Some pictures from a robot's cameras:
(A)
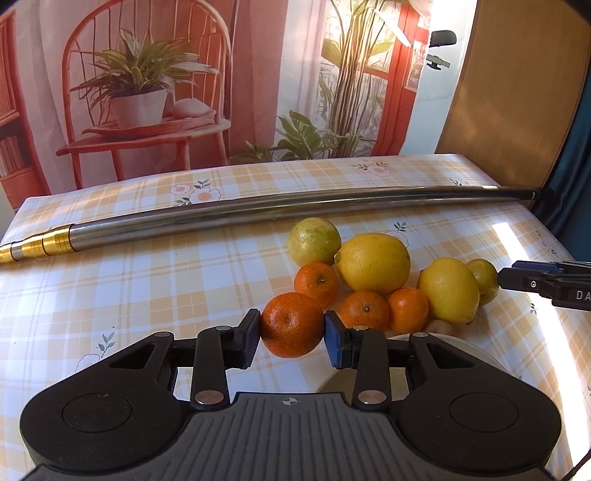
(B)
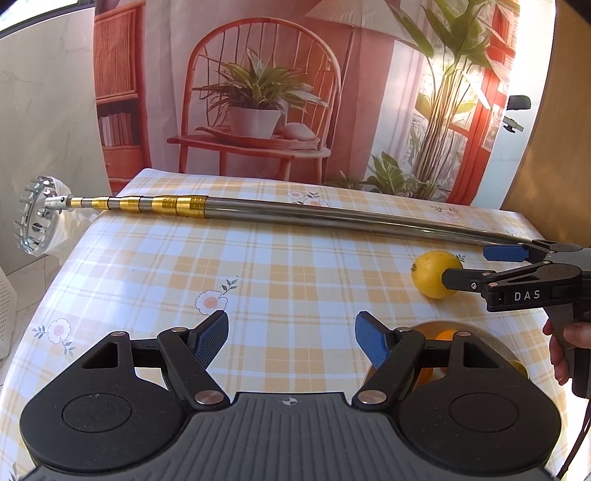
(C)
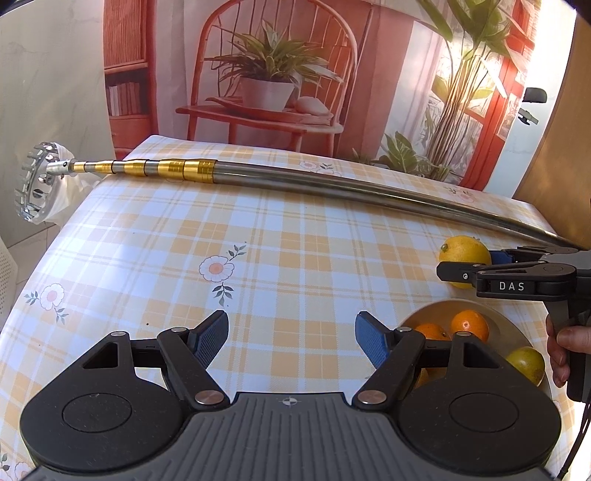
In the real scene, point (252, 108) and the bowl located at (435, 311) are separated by 66.6 cm, point to point.
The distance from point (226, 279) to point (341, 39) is 62.3 cm.
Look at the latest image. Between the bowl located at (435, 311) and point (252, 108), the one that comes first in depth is the bowl located at (435, 311).
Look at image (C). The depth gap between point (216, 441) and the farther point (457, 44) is 41.0 cm.
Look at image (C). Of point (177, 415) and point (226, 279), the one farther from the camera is point (226, 279).
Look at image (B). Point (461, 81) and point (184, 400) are 83.7 cm apart.
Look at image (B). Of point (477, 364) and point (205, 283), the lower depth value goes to point (477, 364).
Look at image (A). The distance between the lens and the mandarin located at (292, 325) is 13.6 cm.
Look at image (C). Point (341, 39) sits 51.4 cm from the camera.
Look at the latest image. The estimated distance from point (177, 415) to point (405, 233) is 31.9 cm.
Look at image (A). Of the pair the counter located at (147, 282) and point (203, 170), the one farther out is point (203, 170).
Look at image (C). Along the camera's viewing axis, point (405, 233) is 31.8 cm out.
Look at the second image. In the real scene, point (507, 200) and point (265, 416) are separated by 83.1 cm, point to point.
